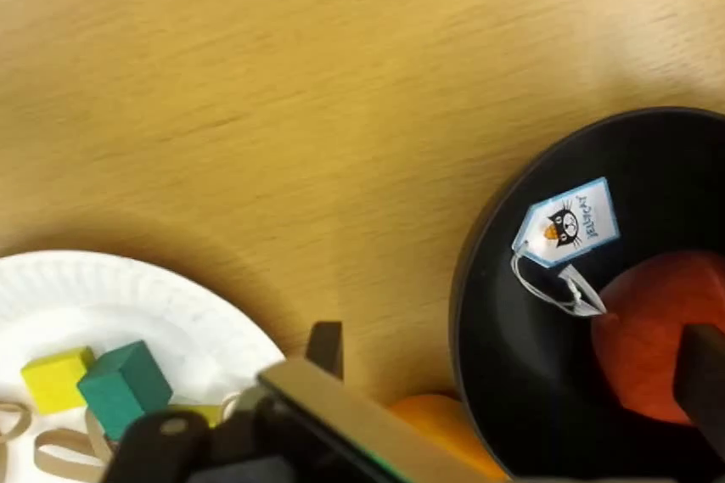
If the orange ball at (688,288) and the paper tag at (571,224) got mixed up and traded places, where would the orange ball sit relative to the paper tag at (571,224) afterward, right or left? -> Left.
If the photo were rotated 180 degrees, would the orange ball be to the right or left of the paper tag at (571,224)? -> Left.
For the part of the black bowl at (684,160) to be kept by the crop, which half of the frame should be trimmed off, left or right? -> Left.
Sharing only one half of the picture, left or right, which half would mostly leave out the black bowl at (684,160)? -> Left.
